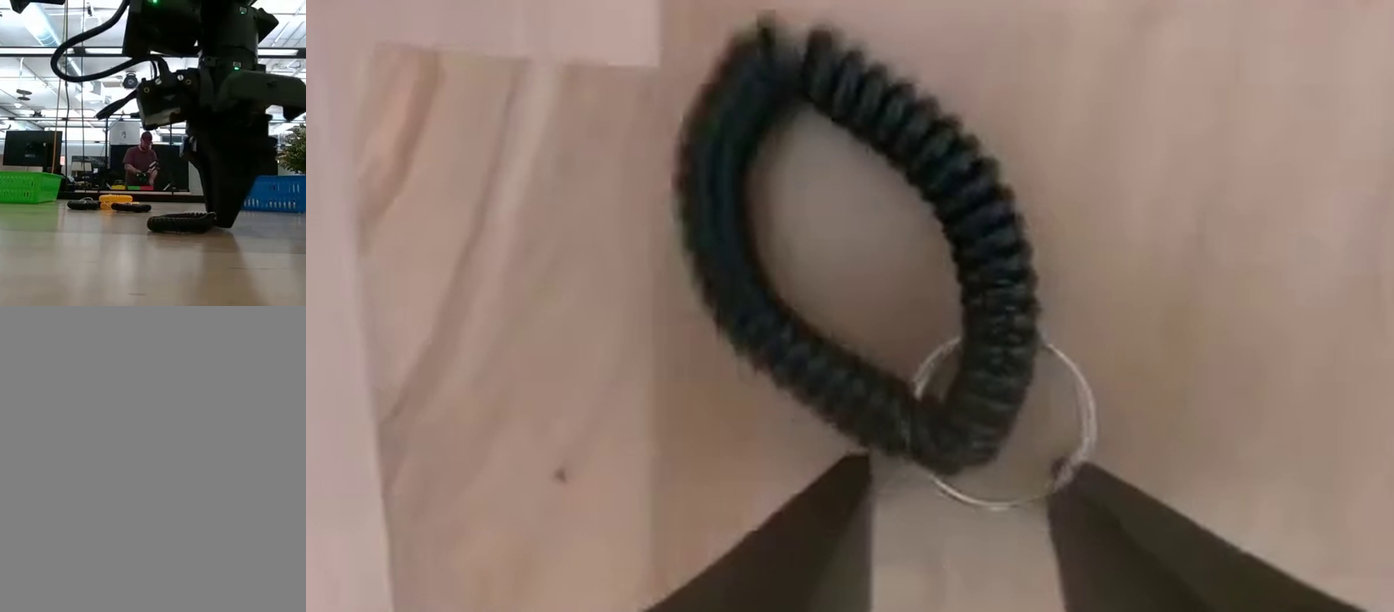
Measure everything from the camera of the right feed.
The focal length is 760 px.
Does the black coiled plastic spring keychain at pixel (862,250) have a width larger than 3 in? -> No
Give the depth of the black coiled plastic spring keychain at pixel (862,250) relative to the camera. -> Close to 9.9 cm.
